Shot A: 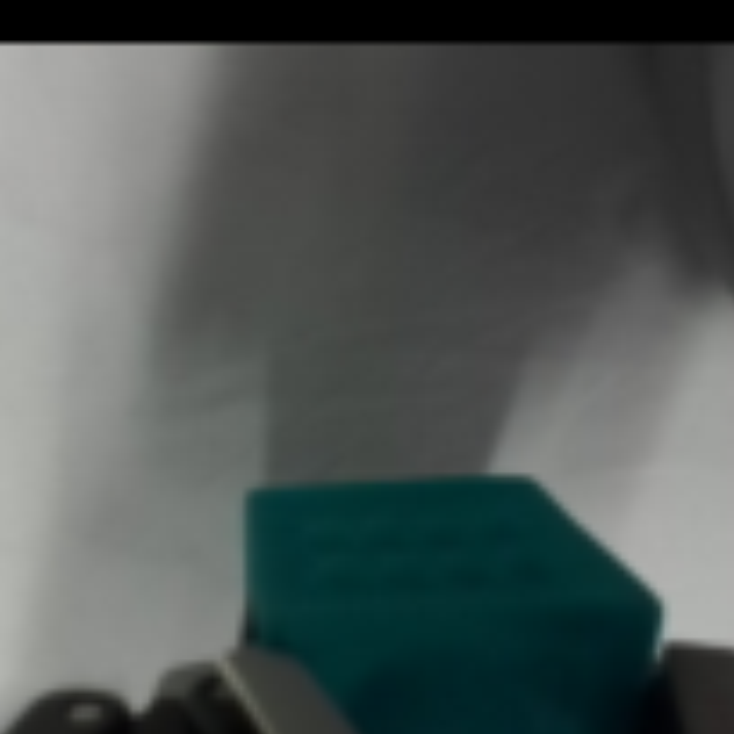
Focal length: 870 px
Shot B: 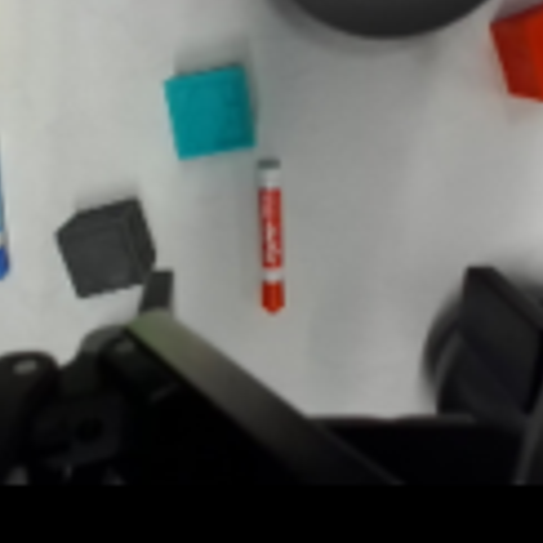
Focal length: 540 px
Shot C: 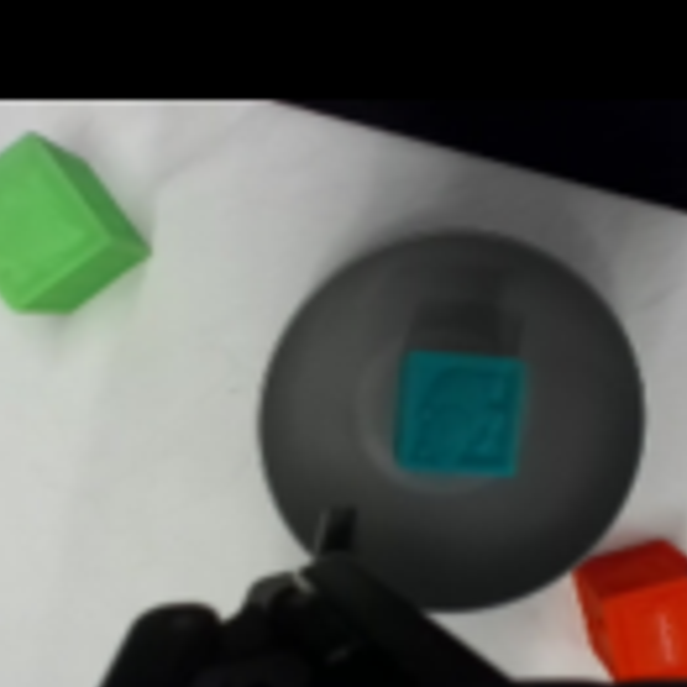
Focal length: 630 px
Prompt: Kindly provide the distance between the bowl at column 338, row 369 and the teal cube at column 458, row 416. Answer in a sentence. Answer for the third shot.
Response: The bowl at column 338, row 369 and the teal cube at column 458, row 416 are 77 mm apart.

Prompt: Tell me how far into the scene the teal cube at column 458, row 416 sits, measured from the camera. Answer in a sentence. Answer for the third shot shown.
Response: Measured from the camera, the teal cube at column 458, row 416 is 284 mm away.

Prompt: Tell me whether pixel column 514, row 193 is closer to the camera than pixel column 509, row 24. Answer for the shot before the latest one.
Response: no

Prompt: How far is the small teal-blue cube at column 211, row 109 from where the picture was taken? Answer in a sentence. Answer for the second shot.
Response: Relative to the camera, the small teal-blue cube at column 211, row 109 sits at a depth of 360 mm.

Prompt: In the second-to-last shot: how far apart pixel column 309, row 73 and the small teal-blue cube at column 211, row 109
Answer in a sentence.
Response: The distance separating pixel column 309, row 73 and the small teal-blue cube at column 211, row 109 is roughly 90 mm.

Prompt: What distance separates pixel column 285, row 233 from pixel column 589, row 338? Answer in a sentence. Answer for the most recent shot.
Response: Pixel column 589, row 338 lies at a distance from pixel column 285, row 233 of about 164 mm.

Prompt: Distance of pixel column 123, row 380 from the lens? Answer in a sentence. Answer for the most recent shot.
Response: Pixel column 123, row 380 is at a depth of 351 mm.

